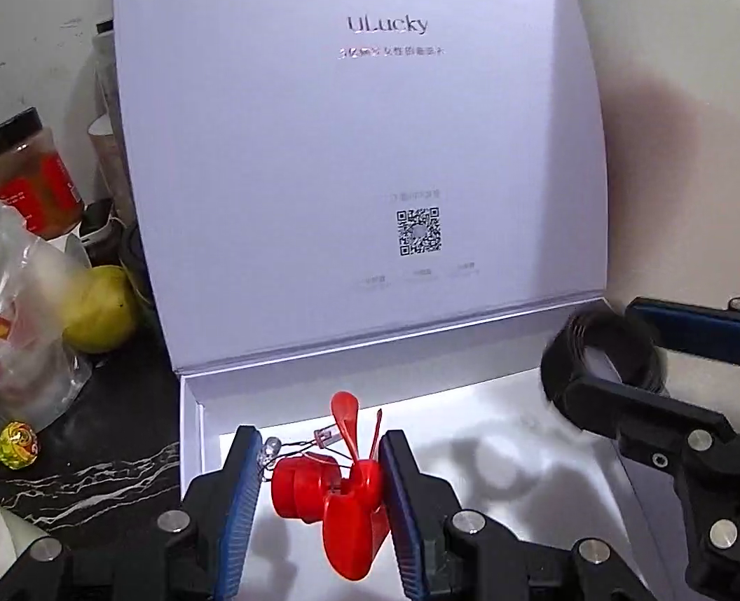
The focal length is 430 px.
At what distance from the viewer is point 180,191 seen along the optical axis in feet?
0.498

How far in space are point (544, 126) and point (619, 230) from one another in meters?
0.073

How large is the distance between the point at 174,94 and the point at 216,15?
1.48 inches

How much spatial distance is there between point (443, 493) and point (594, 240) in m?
0.171

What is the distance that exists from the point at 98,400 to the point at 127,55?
199 mm

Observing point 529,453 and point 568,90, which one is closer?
point 568,90

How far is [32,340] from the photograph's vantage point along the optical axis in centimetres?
18.6

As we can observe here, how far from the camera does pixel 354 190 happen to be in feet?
0.553

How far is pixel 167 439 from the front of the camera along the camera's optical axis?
0.209 metres

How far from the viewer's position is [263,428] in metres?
0.213

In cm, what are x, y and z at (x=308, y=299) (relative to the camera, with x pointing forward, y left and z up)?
(17.6, 2.5, 0.0)

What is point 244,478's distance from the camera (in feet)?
0.300

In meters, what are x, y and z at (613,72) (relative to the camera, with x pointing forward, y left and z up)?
(0.174, -0.129, 0.118)

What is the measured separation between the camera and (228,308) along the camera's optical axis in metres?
0.169

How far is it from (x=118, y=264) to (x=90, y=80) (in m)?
0.159

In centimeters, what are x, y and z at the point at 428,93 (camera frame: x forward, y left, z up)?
(16.5, -2.6, 8.7)

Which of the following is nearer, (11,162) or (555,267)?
(555,267)

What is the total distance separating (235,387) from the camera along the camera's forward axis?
0.602 ft

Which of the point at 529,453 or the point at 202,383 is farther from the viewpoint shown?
the point at 529,453

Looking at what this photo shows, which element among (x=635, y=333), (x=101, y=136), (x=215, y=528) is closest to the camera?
(x=215, y=528)

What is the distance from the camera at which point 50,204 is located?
0.262m

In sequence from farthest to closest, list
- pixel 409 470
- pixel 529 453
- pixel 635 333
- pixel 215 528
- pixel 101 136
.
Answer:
pixel 101 136 → pixel 529 453 → pixel 635 333 → pixel 409 470 → pixel 215 528
